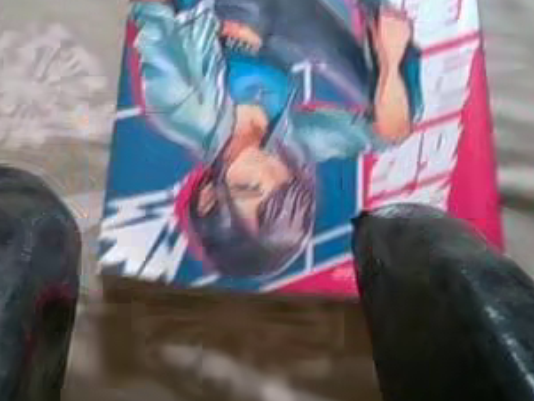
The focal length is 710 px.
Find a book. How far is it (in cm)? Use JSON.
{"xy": [302, 75], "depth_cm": 25.5}
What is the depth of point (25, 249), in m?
0.07
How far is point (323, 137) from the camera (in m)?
0.25
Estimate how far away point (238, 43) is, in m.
0.26
